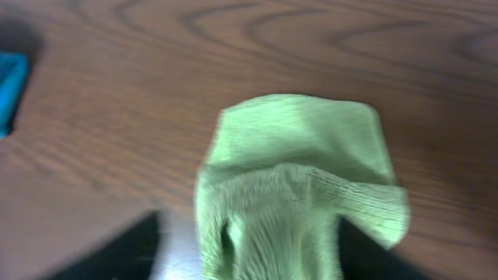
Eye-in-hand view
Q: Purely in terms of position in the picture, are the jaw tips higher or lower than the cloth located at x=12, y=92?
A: lower
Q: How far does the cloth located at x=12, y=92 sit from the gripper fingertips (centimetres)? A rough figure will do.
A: roughly 41 centimetres
